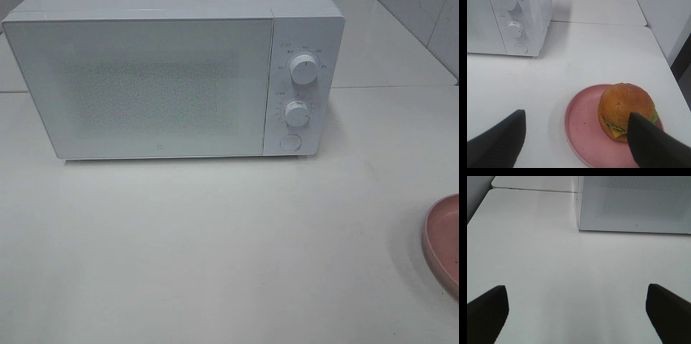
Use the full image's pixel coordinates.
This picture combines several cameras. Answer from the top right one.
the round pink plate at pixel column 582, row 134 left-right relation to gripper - right
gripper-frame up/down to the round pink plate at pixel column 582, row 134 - down by 17 centimeters
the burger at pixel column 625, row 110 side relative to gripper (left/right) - right
